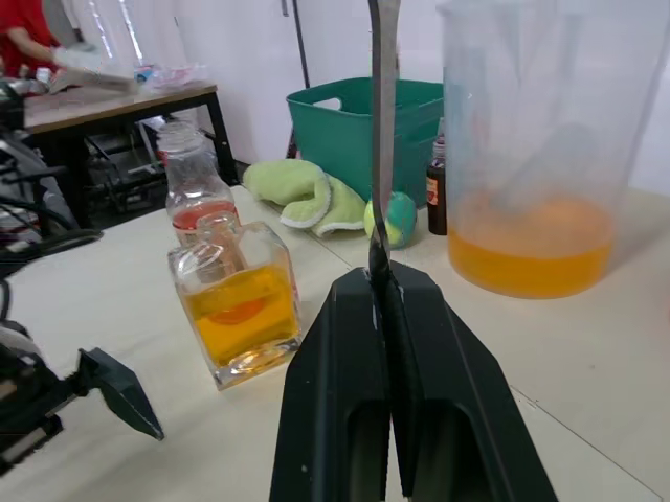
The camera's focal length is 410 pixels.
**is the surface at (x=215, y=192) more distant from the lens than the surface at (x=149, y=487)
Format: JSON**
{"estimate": true}

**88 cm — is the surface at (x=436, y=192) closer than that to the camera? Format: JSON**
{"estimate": true}

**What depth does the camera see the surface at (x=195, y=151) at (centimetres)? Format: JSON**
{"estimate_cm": 35.8}

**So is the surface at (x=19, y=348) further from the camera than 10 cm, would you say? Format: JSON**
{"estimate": true}

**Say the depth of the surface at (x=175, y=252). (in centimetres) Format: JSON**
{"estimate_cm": 31.9}

